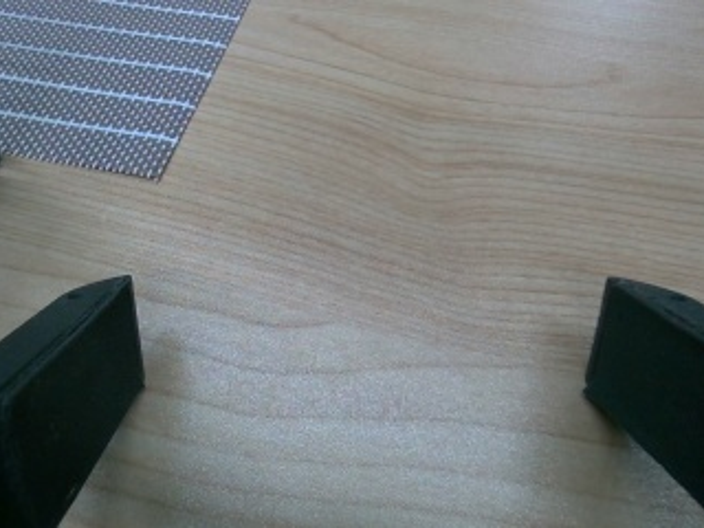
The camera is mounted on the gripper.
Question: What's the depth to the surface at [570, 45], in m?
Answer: ~0.146 m.

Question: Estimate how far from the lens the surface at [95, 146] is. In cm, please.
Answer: ~12.1 cm.

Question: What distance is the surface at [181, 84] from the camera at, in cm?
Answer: ~13.2 cm.

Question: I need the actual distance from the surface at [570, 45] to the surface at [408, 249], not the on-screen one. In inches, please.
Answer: ~3.5 in.

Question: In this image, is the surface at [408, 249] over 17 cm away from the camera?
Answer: No.

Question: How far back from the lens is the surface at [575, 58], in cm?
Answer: ~14.4 cm.

